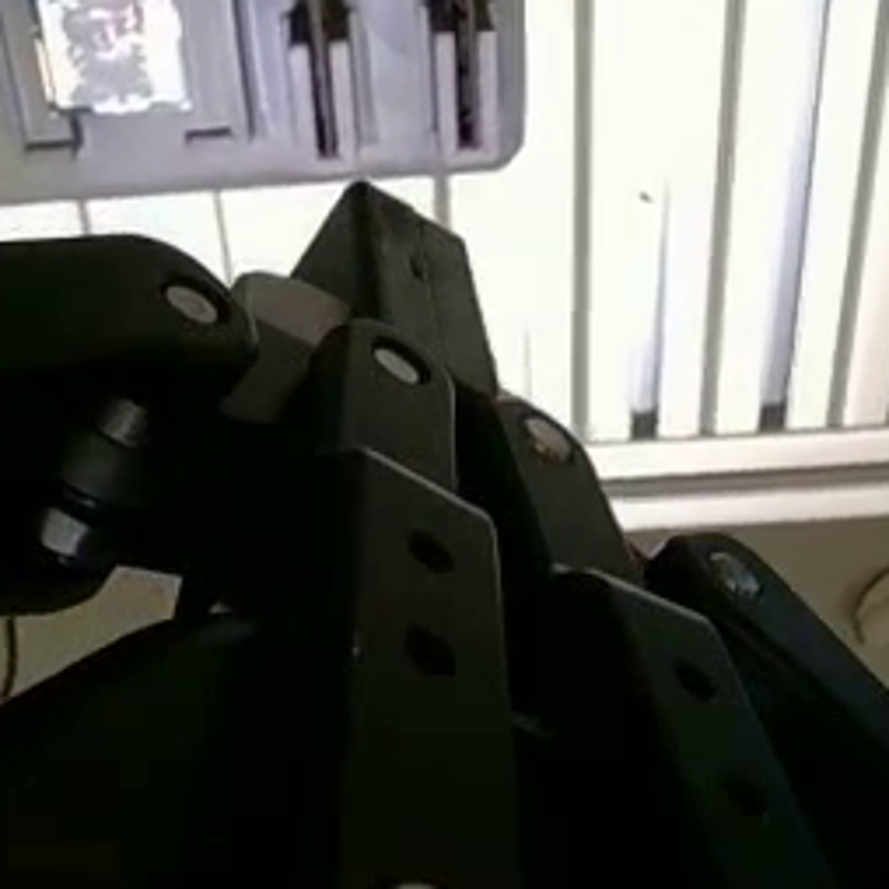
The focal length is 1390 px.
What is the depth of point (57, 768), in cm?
7.2
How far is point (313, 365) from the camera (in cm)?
12.0
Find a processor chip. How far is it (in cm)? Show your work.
Position in the image: (113, 50)
Edge pixels: (40, 54), (179, 37)
Span in the image = sqrt((179 - 40)**2 + (54 - 37)**2) = 140 px
Physical span ~ 3.6 cm
Depth = focal length * physical span / span in the image = 1390 * 3.6 / 140 = 35.7 cm
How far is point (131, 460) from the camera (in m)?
0.107
